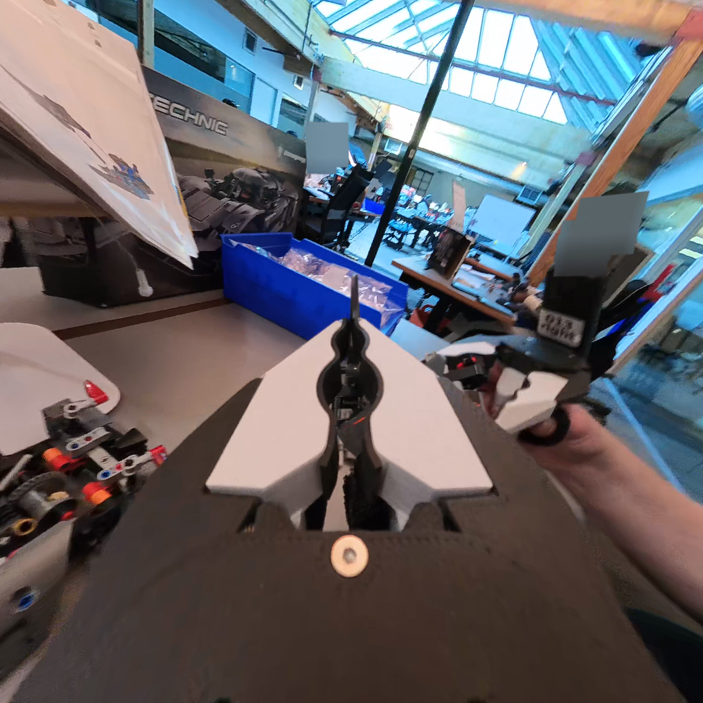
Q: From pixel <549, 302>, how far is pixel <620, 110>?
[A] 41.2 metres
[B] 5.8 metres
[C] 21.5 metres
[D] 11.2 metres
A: B
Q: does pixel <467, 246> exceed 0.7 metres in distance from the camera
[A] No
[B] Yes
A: B
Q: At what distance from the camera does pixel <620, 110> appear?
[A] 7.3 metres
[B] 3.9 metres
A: B
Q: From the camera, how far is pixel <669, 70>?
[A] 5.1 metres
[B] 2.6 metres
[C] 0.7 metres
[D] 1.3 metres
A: B
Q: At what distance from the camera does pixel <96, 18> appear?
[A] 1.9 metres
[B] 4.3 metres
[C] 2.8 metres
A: B
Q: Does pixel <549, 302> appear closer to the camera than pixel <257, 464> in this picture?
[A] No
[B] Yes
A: A
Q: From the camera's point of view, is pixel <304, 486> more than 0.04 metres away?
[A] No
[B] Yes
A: B
